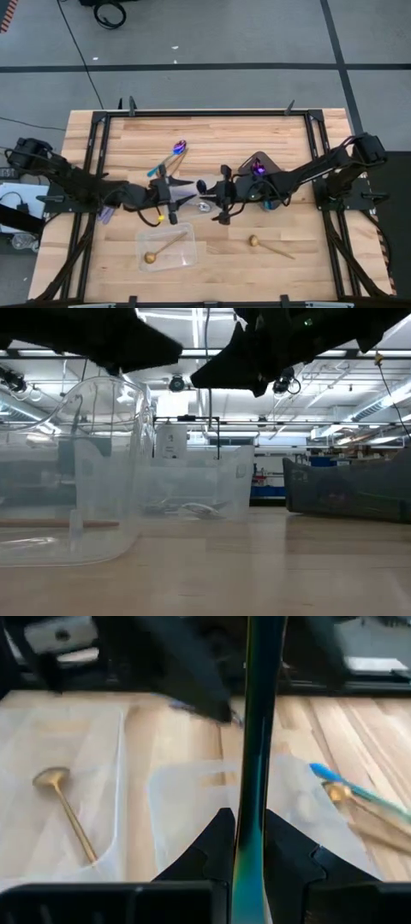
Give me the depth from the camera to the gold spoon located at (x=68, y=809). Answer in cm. 32.3cm.
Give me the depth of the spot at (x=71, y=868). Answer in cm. 27.7cm.
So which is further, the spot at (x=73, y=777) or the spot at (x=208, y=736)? The spot at (x=208, y=736).
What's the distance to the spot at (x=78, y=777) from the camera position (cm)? 36.5cm.
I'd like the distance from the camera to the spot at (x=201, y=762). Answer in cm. 39.2cm.
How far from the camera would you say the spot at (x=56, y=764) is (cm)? 38.0cm.
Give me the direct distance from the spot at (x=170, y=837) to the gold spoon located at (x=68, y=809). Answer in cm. 11.5cm.
